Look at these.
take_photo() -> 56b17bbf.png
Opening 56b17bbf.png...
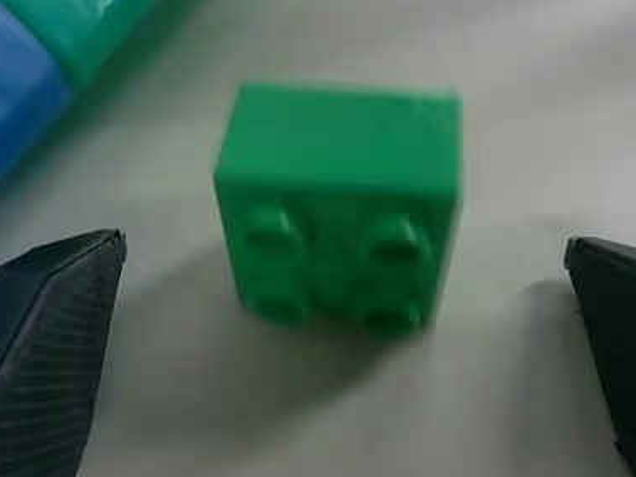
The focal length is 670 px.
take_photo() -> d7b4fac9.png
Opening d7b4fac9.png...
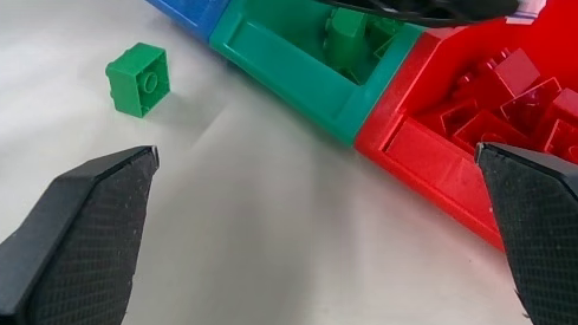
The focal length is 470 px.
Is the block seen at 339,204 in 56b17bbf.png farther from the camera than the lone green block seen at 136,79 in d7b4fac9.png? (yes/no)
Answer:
no
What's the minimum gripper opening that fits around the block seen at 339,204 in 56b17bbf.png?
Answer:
~33 mm
